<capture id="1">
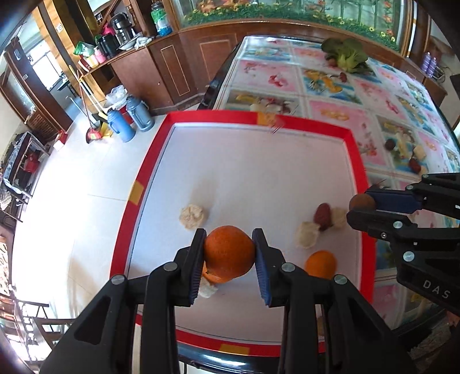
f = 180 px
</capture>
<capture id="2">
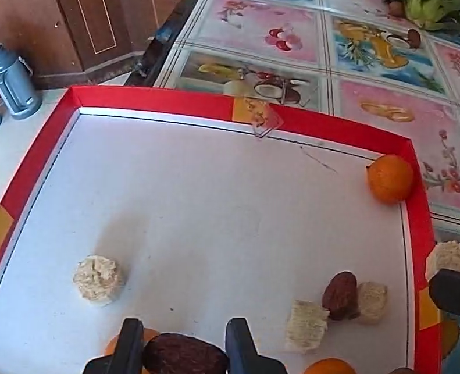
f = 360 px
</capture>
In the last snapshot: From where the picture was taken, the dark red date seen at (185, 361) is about 4 in away.
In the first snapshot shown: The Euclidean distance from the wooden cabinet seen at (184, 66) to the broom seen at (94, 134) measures 50 in.
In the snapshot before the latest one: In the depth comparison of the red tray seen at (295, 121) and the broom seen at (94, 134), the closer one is the red tray.
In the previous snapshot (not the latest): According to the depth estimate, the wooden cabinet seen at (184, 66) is 45 in from the camera.
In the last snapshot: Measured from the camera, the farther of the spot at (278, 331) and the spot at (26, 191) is the spot at (26, 191).
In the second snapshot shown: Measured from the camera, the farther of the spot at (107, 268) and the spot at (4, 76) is the spot at (4, 76).
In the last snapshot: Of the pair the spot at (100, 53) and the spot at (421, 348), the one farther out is the spot at (100, 53).
